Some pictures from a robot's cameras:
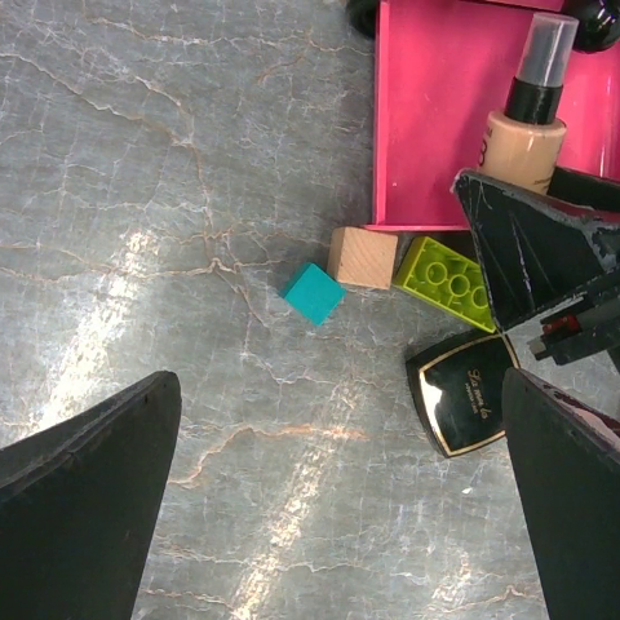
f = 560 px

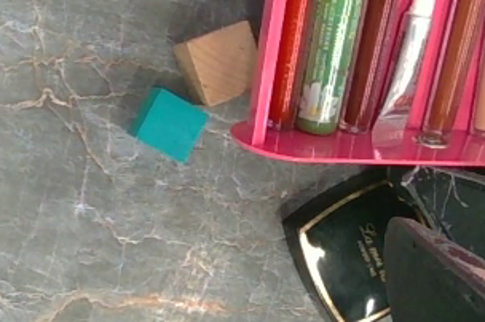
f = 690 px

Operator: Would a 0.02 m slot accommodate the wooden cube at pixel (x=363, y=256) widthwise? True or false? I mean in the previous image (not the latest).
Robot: False.
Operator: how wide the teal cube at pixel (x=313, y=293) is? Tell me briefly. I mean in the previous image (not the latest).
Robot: The physical width of the teal cube at pixel (x=313, y=293) comes out to 0.028 m.
